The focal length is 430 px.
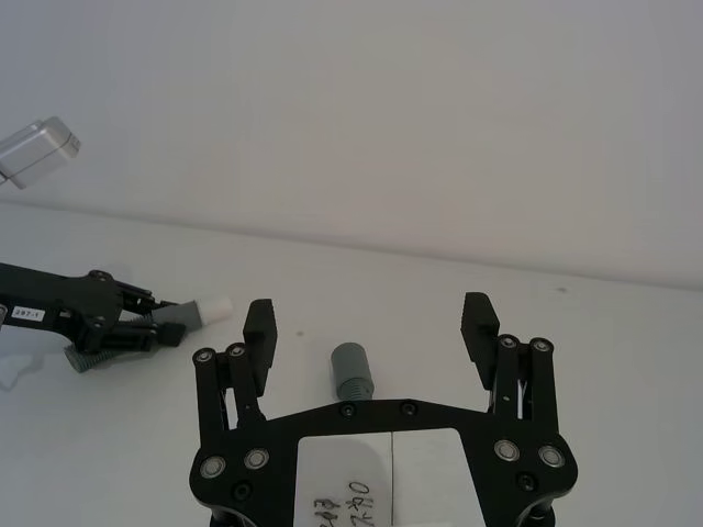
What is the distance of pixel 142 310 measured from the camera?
36.7cm

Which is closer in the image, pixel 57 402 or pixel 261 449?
pixel 261 449

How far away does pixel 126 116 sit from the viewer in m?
0.478

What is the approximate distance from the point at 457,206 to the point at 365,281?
0.126m

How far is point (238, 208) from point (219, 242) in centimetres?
4.7

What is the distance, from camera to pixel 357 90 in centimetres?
40.8

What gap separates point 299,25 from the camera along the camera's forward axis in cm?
38.6

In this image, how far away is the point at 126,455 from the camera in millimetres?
283

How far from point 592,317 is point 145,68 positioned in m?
0.503

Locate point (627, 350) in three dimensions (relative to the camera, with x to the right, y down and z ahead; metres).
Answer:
(0.235, 0.073, 0.361)

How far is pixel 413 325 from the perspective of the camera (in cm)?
40.7

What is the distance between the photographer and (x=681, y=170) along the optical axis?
1.262 feet

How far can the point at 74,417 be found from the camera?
0.996 feet

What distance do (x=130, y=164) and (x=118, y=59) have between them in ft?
0.390

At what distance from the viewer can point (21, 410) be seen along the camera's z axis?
0.308 metres

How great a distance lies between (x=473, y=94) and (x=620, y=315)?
0.243m

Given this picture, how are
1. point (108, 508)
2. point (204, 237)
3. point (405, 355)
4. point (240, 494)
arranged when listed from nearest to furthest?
point (240, 494)
point (108, 508)
point (405, 355)
point (204, 237)

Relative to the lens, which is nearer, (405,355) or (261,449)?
(261,449)

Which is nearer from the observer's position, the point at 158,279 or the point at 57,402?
the point at 57,402

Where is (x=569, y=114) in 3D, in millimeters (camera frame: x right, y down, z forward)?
(195, -132, 380)

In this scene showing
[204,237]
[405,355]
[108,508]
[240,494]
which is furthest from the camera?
[204,237]

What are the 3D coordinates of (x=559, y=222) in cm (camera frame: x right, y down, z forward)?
(21.6, -4.3, 44.1)

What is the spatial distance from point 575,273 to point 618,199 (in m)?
0.092
